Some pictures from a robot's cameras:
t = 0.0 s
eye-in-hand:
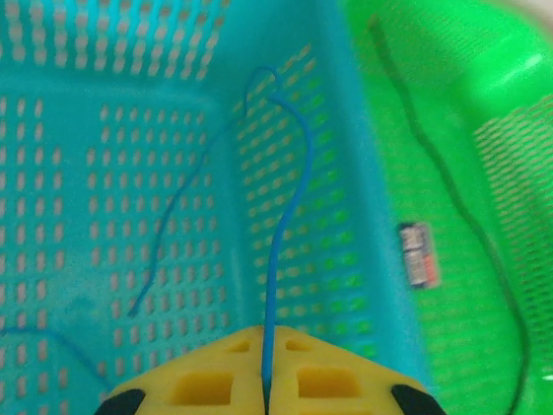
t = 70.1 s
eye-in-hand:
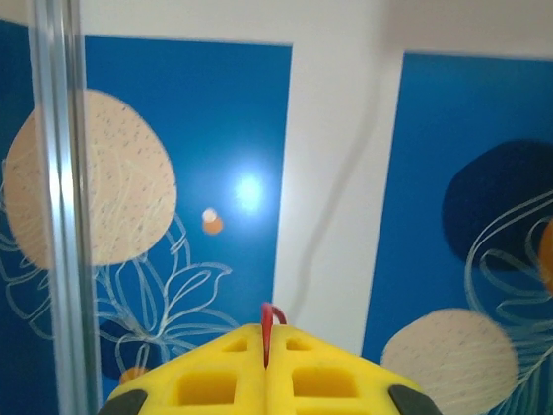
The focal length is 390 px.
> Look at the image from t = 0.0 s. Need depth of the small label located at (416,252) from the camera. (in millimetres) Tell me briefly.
Close to 326 millimeters.
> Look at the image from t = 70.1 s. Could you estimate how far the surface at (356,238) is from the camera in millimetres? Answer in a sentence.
I'd say 484 millimeters.
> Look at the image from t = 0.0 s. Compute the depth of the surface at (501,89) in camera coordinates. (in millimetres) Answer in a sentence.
It's 370 millimeters away.
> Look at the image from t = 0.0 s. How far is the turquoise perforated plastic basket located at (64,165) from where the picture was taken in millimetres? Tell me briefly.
216 millimeters from the camera.
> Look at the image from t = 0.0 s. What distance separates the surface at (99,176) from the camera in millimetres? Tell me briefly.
Depth: 224 millimeters.
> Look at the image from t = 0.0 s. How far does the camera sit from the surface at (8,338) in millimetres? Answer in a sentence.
It's about 184 millimeters away.
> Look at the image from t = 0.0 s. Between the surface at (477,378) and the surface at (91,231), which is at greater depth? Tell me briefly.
The surface at (477,378).
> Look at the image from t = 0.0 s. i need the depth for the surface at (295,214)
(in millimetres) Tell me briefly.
Close to 217 millimeters.
